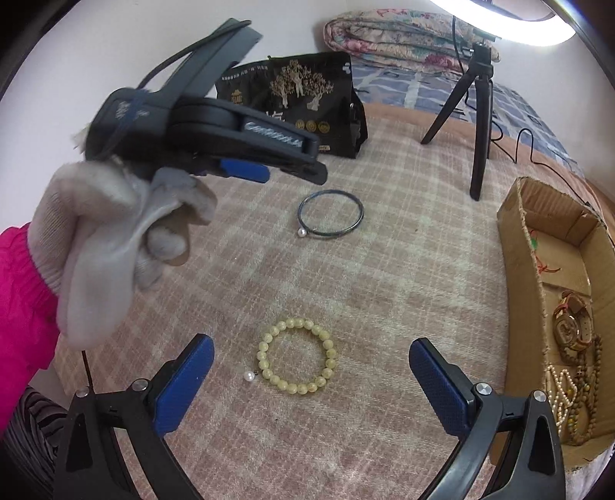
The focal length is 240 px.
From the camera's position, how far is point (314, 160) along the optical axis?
0.13 meters

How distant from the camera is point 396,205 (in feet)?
0.77

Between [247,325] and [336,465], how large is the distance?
0.13 m

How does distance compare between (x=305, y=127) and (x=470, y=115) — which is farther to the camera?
(x=470, y=115)

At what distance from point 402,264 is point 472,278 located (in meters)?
0.07

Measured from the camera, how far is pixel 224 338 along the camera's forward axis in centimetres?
18.8

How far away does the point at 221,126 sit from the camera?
0.09 meters

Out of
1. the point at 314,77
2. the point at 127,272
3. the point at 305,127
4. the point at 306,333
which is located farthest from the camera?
the point at 305,127

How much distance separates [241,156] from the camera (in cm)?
11.1

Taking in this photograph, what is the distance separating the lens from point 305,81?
0.765 feet

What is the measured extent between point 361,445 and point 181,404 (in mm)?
126

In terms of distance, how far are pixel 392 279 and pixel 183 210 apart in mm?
166

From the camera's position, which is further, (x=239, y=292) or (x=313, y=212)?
(x=313, y=212)

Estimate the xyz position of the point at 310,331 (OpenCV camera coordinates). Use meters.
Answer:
(0.001, 0.050, 0.180)

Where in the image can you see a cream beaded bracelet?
[296,356]

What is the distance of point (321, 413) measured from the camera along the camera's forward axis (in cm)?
14.6

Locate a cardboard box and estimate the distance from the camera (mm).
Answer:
(511, 246), 156 mm

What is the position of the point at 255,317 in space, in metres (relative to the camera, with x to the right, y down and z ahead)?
(-0.045, 0.042, 0.194)

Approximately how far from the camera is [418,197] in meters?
0.24
